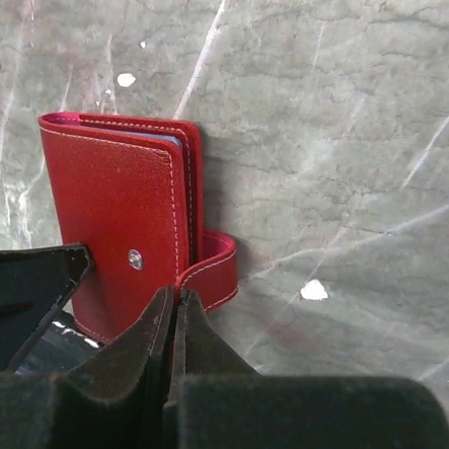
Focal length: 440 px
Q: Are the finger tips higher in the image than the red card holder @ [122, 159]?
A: No.
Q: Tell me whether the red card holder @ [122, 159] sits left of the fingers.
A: yes
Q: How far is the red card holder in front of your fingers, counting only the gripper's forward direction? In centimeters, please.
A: Around 4.3 centimeters forward.
